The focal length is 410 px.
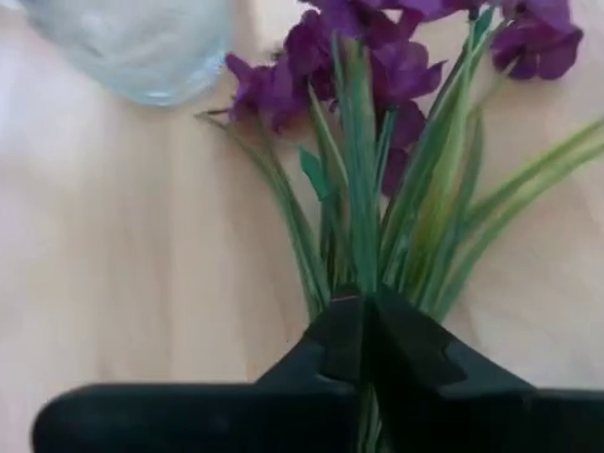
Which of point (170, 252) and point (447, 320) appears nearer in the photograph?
point (447, 320)

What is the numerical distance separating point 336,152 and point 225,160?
0.165 ft

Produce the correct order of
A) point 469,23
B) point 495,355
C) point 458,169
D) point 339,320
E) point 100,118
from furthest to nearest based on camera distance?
1. point 100,118
2. point 469,23
3. point 458,169
4. point 495,355
5. point 339,320

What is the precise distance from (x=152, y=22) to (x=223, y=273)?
95 millimetres

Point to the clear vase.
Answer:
(134,44)

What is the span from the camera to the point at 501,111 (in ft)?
0.469

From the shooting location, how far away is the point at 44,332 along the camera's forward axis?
15.0 centimetres

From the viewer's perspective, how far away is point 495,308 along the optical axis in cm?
11.3

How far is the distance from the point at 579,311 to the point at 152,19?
170 millimetres

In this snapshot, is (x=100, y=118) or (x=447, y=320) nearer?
(x=447, y=320)

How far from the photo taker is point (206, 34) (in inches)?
6.56

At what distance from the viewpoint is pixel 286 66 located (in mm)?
135

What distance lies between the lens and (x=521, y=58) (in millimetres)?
145

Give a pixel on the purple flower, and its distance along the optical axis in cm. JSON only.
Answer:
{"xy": [360, 151], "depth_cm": 12.4}

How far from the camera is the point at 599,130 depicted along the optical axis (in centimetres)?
13.0

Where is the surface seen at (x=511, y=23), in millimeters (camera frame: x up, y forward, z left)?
(74, 142, -76)

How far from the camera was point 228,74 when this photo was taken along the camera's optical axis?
18.9 cm

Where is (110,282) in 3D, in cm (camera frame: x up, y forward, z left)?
(-2.0, 15.3, 7.0)

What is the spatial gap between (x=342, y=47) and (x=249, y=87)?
0.045 meters
